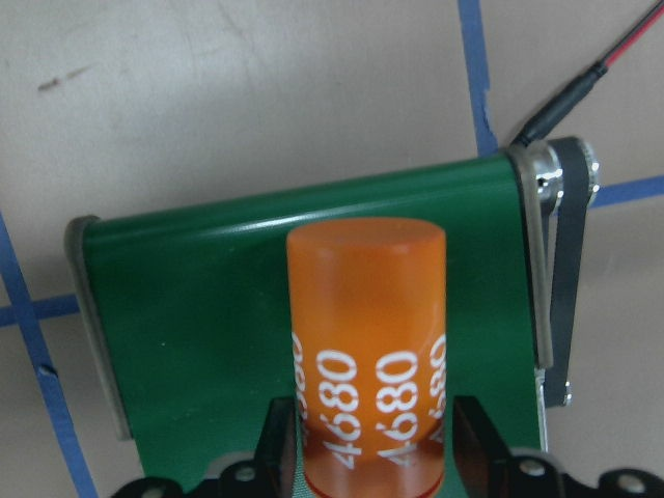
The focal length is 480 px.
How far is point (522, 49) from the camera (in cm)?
22.4
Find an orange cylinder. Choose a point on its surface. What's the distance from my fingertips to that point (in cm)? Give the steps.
Where the fingertips would meet: pixel (372, 423), depth ≈ 16.0 cm
Orange cylinder: pixel (365, 275), depth ≈ 11.6 cm
Ahead = object depth - fingertip depth = 11.6 - 16.0 = -4.4 cm
Right of the fingertips ≈ -0.5 cm
Down from the fingertips ≈ -5.1 cm
Straight-line distance = √(ahead² + right² + down²) = √((-4.4)² + (-0.5)² + (-5.1)²) = 6.8 cm
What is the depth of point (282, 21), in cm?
21.7
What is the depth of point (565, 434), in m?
0.268
